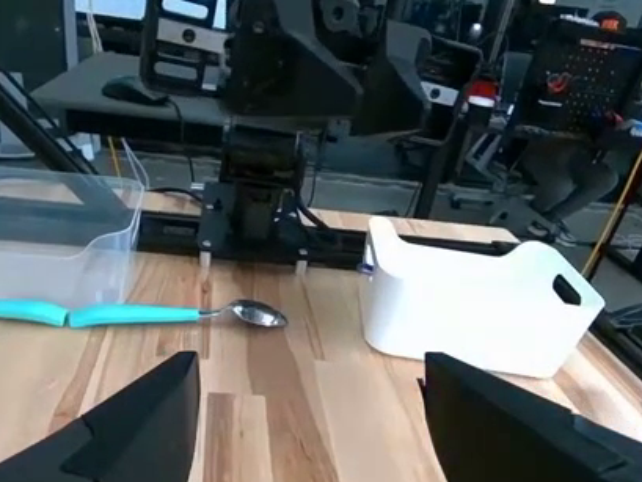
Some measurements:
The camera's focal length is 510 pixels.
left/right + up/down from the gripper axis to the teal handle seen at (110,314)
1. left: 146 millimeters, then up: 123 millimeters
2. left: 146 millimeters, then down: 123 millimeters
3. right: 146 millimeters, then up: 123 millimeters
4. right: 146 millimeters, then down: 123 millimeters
2
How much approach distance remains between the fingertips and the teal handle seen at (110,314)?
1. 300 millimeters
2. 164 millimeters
1
